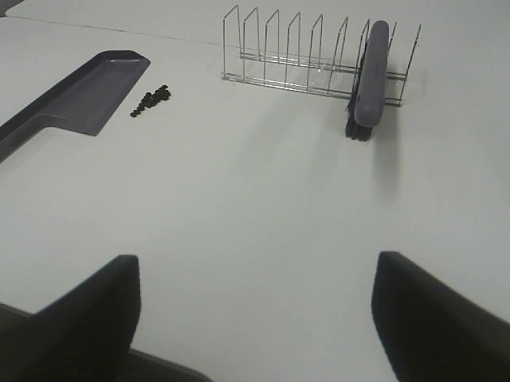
For the fingertips to be even with the brush located at [369, 79], the arm must advance 34.0 cm.
To center on the brush located at [369, 79], the arm must translate right.
The TCP, moving up or down in the tool frame to center on the brush located at [369, 79], needs to go 1.7 cm up.
